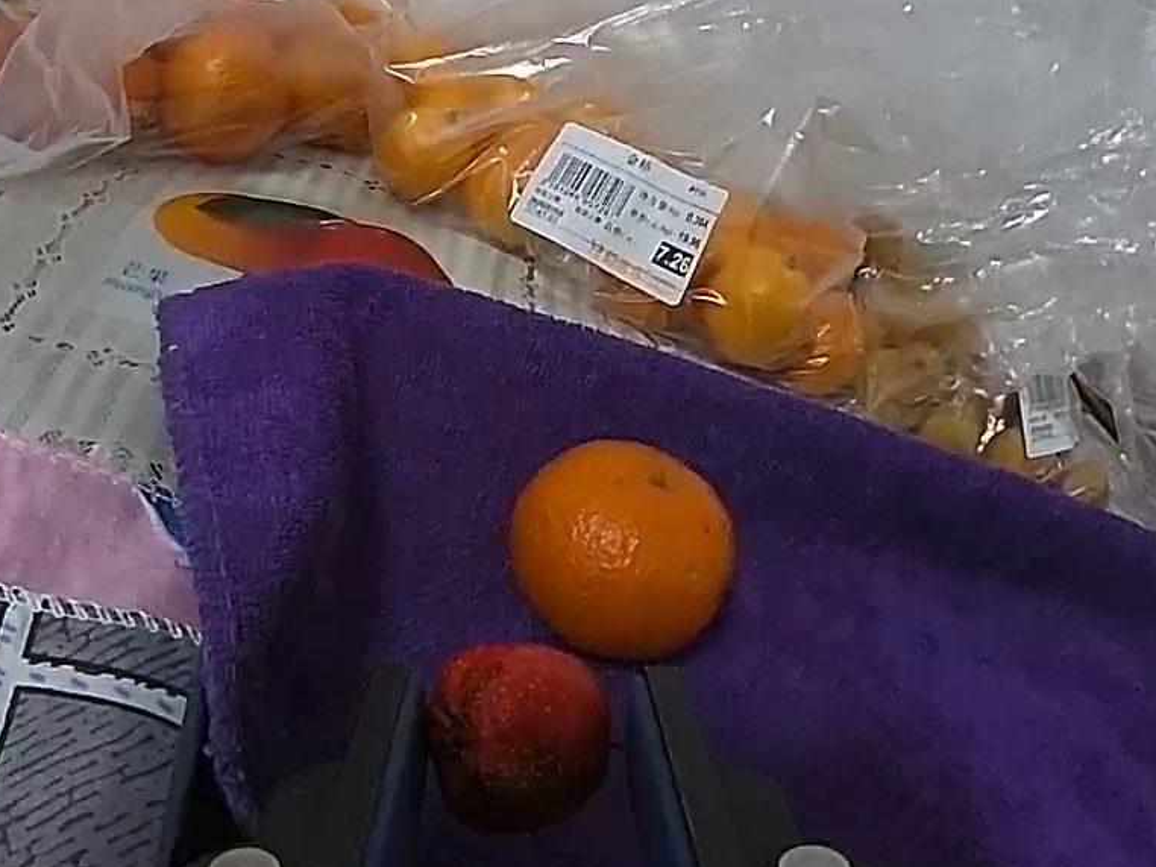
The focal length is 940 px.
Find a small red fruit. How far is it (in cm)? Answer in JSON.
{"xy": [518, 756], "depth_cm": 10.5}
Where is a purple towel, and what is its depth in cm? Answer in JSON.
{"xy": [920, 620], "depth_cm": 21.4}
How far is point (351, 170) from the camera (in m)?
0.278
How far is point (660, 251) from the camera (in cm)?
26.2
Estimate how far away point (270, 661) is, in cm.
11.4
